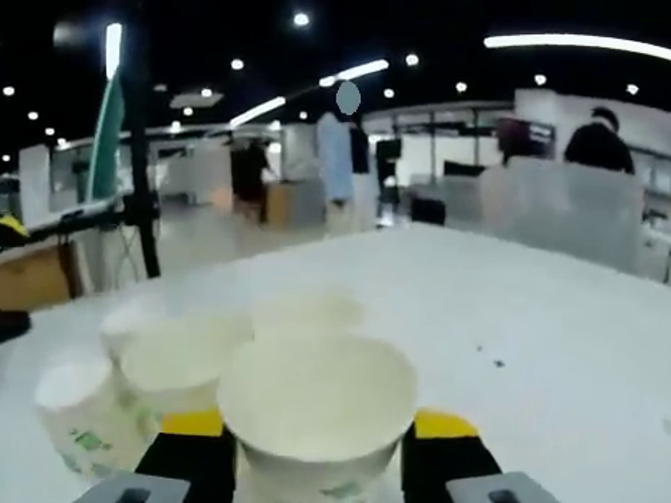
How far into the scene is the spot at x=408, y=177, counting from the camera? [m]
about 5.376 m

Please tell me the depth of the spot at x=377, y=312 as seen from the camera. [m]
about 0.360 m

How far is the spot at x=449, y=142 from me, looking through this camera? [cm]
about 486.7 cm

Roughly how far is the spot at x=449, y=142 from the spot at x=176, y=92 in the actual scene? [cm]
about 474.3 cm

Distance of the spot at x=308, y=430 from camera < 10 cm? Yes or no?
yes

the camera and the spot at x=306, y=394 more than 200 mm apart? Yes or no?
no

